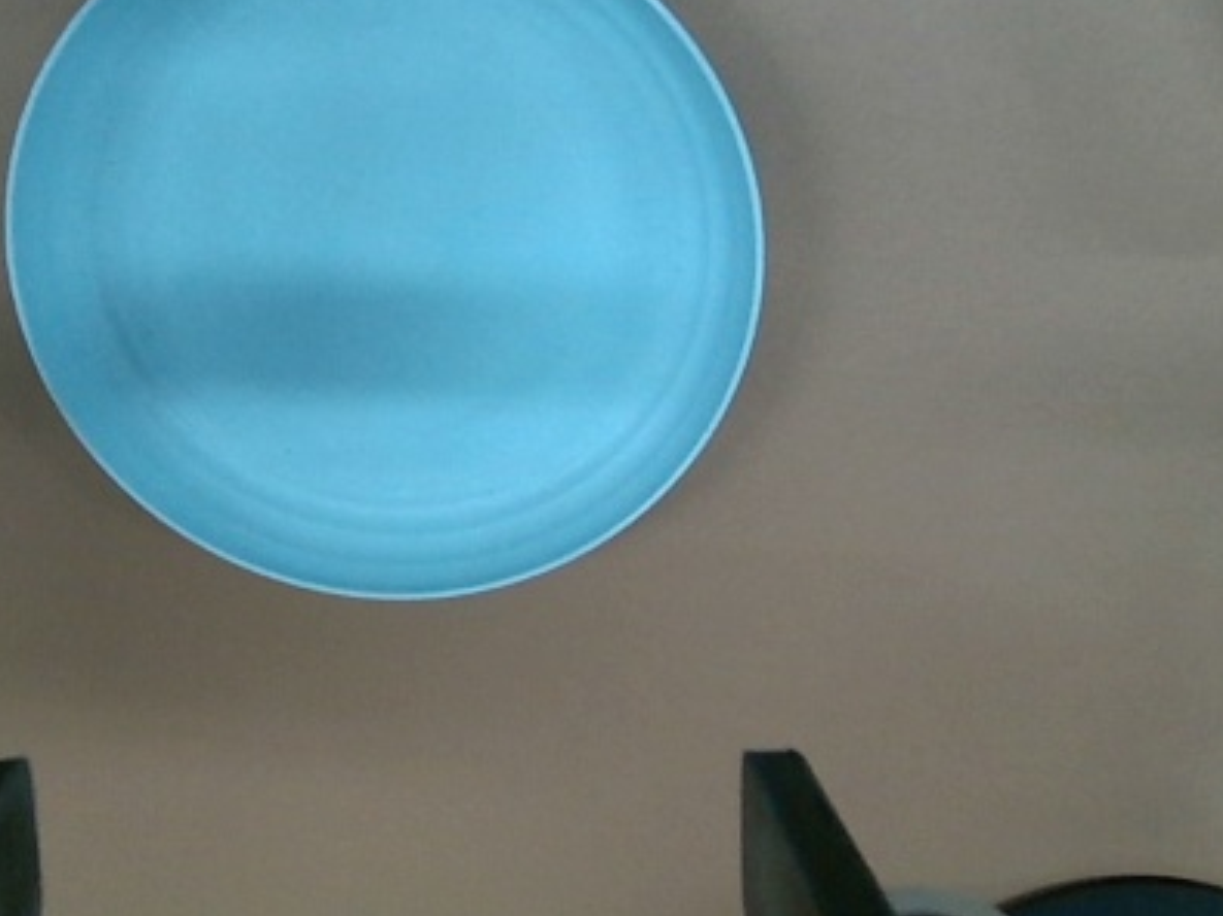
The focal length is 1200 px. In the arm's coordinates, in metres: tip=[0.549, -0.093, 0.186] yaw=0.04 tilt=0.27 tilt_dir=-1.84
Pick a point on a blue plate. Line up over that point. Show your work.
Blue plate: at (385, 202)
Where the gripper would land: (480, 300)
Offset right in the image ≈ -0.026 m
Offset up in the image ≈ 0.028 m
Image right, in the arm's axes = (cos(yaw), sin(yaw)) = (cos(0.04), sin(0.04)) = (0.999, 0.040)
Image up, in the arm's axes = (-sin(yaw), cos(yaw)) = (-0.040, 0.999)
Move = offset right × image right + offset up × image up = -0.026 × (0.999, 0.040) + 0.028 × (-0.040, 0.999) = (-0.027, 0.027) m
Goal = tip + move = (0.549, -0.093) + (-0.027, 0.027) = (0.522, -0.066) m
Length of the move = √((-0.027)² + 0.027²) = 0.038 m
Lined up already (within 0.02 m)? 0.038 ≥ 0.02, so no
